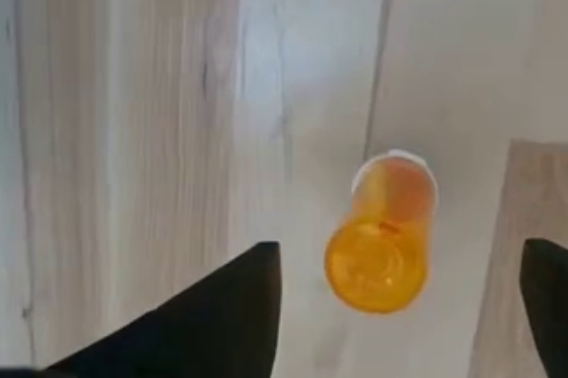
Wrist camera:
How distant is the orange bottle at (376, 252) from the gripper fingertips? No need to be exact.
Measured from the fingertips, the orange bottle at (376, 252) is 0.01 m away.
